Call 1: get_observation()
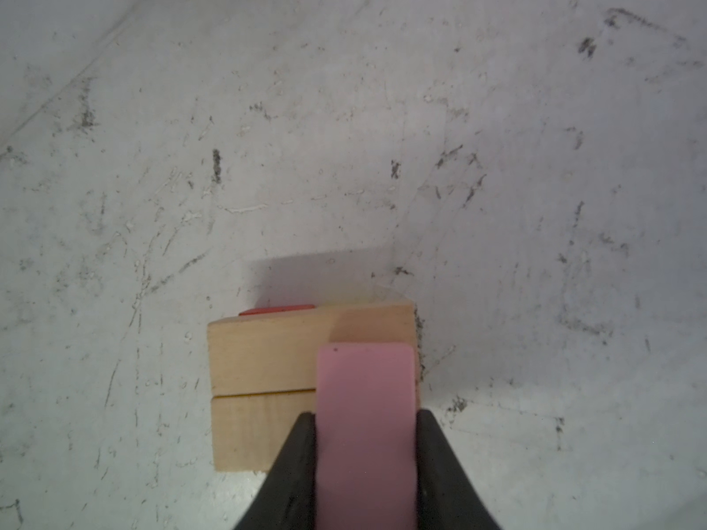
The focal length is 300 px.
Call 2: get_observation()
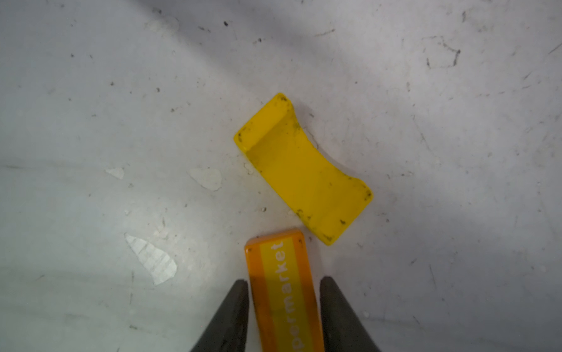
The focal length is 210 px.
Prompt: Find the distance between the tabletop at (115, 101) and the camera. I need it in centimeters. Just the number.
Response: 11.2

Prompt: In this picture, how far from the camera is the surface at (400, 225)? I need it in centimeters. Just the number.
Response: 11.8

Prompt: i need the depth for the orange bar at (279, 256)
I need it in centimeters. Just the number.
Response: 9.9

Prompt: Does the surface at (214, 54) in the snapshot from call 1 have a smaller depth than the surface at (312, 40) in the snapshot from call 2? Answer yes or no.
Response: no

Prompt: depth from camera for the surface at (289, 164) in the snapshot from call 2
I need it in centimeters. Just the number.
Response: 10.0

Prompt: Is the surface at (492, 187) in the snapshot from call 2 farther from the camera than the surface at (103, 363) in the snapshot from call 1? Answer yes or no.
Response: no

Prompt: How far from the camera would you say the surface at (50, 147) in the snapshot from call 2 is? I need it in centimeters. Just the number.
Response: 10.8

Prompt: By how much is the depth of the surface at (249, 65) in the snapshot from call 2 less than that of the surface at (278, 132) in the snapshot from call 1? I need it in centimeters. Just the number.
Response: 2.1

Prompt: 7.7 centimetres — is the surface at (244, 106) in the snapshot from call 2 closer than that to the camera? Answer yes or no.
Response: no

